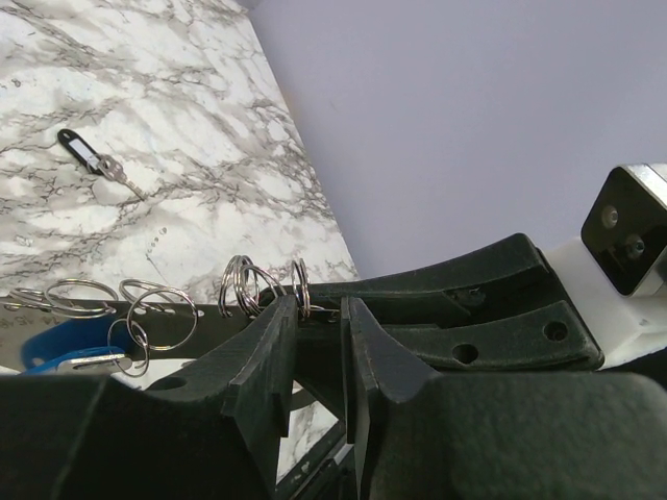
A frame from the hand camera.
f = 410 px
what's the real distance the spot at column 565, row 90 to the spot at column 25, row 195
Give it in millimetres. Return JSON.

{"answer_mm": 660}

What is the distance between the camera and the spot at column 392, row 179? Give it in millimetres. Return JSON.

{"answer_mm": 708}

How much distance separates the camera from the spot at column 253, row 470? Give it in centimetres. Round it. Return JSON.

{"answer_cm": 8}

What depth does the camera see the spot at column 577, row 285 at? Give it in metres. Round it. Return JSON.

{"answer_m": 0.17}

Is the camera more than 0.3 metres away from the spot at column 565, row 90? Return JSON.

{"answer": true}

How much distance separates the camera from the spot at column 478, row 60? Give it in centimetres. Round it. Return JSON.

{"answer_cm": 63}

